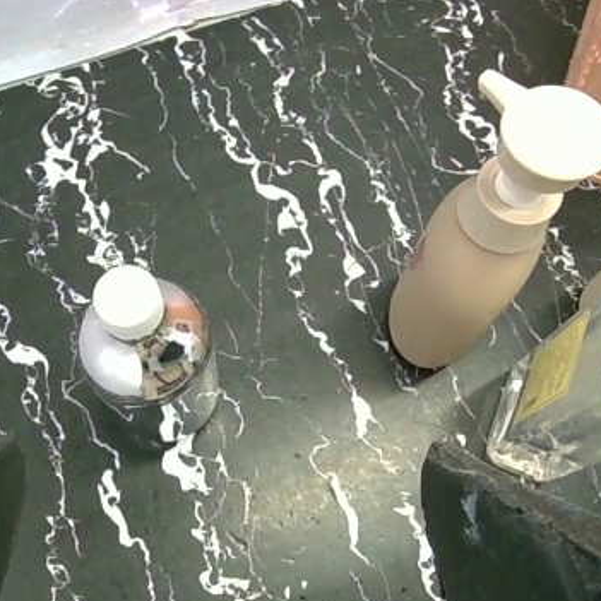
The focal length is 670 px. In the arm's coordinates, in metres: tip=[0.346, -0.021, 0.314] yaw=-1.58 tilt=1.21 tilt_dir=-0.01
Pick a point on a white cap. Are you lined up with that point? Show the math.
White cap: at (127, 298)
Going straight down, the gripper lands at: (226, 554)
Error right in the picture ~ -0.045 m
Error up in the picture ~ 0.101 m
Picture right, in the arm's axes = (cos(yaw), sin(yaw)) = (cos(-1.58), sin(-1.58)) = (-0.009, -1.000)
Picture up, in the arm's axes = (-sin(yaw), cos(yaw)) = (1.000, -0.009)
Move = error right * picture right + error up * picture up = -0.045 * (-0.009, -1.000) + 0.101 * (1.000, -0.009) = (0.101, 0.044) m
New position = tip + move = (0.346, -0.021) + (0.101, 0.044) = (0.447, 0.023) m
Distance to move = sqrt(0.101**2 + 0.044**2) = 0.110 m
Lined up (within 0.02 m)? 0.110 >= 0.02, so no
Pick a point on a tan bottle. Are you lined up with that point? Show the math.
Tan bottle: at (476, 254)
Going straight down, the gripper lands at: (226, 554)
Error right in the picture ~ 0.129 m
Error up in the picture ~ 0.141 m
Picture right, in the arm's axes = (cos(yaw), sin(yaw)) = (cos(-1.58), sin(-1.58)) = (-0.009, -1.000)
Picture up, in the arm's axes = (-sin(yaw), cos(yaw)) = (1.000, -0.009)
Move = error right * picture right + error up * picture up = 0.129 * (-0.009, -1.000) + 0.141 * (1.000, -0.009) = (0.140, -0.130) m
New position = tip + move = (0.346, -0.021) + (0.140, -0.130) = (0.486, -0.151) m
Distance to move = sqrt(0.140**2 + (-0.130)**2) = 0.191 m
Lined up (within 0.02 m)? 0.191 >= 0.02, so no
